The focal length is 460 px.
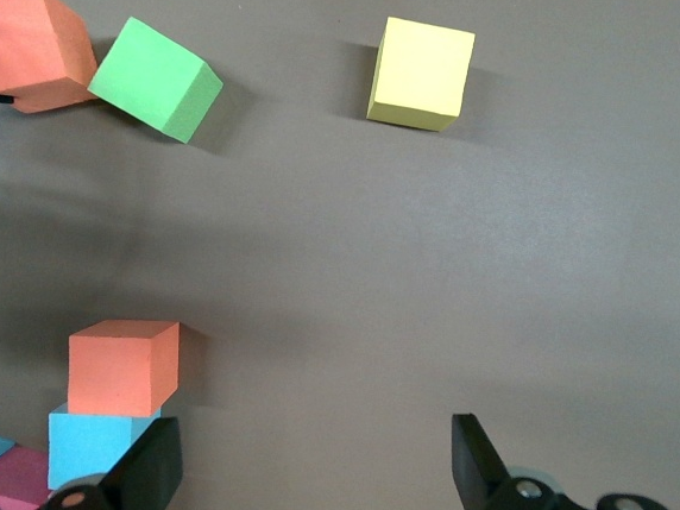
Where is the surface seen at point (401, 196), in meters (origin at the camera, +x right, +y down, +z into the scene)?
(0.052, -0.050, 0.391)

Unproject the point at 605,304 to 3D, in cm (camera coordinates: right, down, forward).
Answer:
(23.4, 4.4, 39.9)

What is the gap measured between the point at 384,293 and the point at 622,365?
0.22 meters

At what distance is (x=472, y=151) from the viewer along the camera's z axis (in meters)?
0.39

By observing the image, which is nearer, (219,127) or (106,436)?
(106,436)

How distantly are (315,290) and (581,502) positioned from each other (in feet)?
1.02

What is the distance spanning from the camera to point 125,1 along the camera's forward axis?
378 millimetres

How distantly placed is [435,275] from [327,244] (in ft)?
0.32

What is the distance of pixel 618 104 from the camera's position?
38.7 cm

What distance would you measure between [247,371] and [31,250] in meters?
0.21

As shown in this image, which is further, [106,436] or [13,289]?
[13,289]

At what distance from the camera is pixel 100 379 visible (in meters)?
0.34

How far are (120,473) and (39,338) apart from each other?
0.35 metres

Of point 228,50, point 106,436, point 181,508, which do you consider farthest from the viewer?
point 181,508

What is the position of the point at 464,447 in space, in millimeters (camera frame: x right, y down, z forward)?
(36, 56, 132)

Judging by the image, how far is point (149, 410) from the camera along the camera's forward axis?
34.2 centimetres

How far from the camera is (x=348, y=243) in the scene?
394 millimetres

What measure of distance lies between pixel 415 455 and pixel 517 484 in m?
0.33

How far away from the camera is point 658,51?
1.261 ft

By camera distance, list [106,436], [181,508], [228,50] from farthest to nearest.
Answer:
[181,508] > [228,50] > [106,436]

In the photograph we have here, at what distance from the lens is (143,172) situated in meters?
0.39

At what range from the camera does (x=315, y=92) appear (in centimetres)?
38.5
